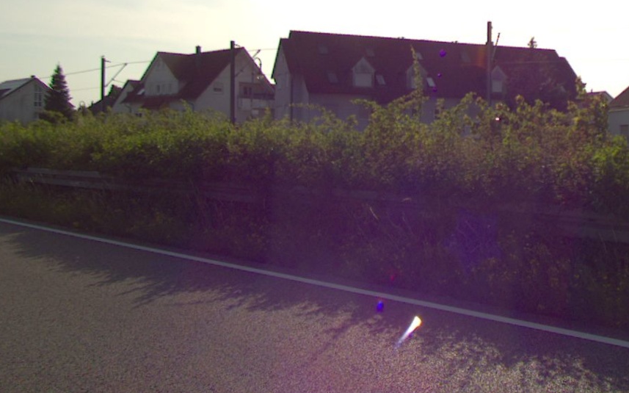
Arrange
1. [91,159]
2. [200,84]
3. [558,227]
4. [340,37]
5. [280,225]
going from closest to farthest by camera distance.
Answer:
[558,227] < [280,225] < [91,159] < [340,37] < [200,84]

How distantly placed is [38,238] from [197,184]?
2.51 m

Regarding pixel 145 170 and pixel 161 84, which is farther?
pixel 161 84

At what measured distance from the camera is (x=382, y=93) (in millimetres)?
63282

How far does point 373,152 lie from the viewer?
860cm

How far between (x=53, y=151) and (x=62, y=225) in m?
3.07

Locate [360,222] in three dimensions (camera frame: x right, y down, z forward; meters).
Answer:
(0.53, 0.28, 8.28)

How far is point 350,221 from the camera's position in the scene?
842cm

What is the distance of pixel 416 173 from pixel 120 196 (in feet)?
20.9

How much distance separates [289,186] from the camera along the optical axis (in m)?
9.21

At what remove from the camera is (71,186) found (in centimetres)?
1395

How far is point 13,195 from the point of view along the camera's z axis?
48.7 ft

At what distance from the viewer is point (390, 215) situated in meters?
7.68

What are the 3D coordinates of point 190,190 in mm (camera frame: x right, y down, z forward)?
(-1737, -104, 10891)

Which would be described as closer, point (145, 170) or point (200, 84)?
point (145, 170)

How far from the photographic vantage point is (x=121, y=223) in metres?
11.2

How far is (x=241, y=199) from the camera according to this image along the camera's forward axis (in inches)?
396

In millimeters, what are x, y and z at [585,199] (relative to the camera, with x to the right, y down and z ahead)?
(2334, 37, 6096)

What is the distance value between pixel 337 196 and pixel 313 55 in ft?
188

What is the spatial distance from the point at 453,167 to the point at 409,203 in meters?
0.81

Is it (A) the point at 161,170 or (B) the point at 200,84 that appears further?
(B) the point at 200,84

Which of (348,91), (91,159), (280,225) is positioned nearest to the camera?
(280,225)

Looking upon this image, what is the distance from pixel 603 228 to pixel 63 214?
881 centimetres
